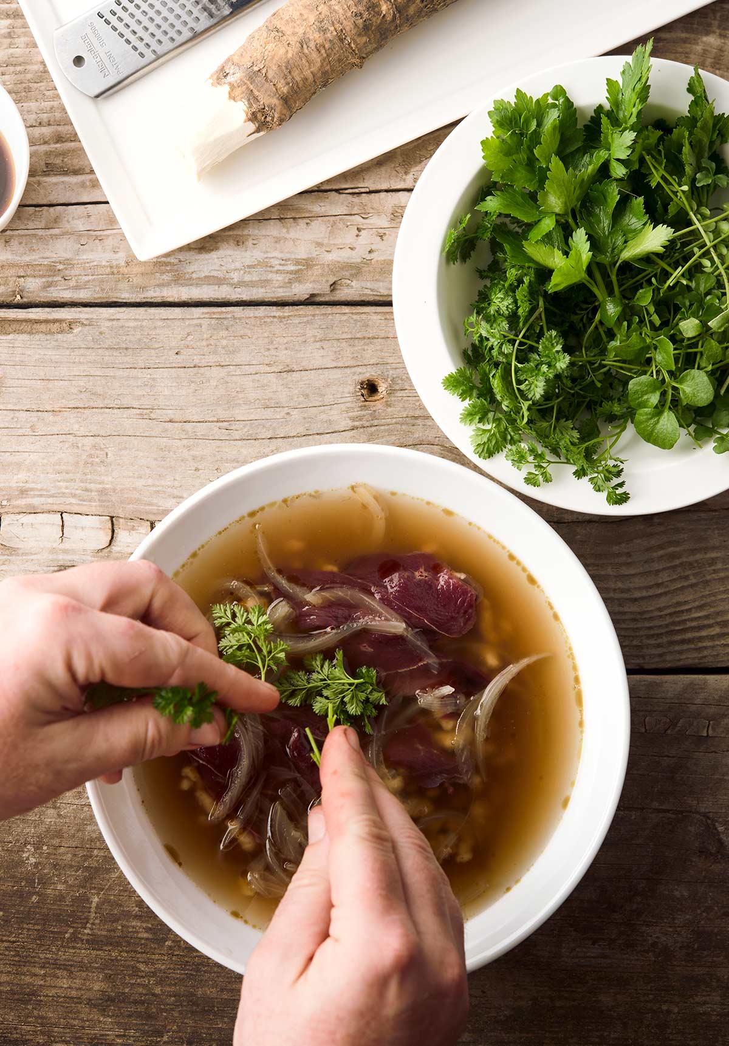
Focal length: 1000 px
The camera is separated from the bowl rim @ (x=539, y=526) by 15.3 in.
The camera sees the chervil sprig @ (x=334, y=690) at a depth of 15.5 in.
The width across the bowl rim @ (x=539, y=526) works out to 8.3 in.
The chervil sprig @ (x=334, y=690) is roughly 1.2 in across.
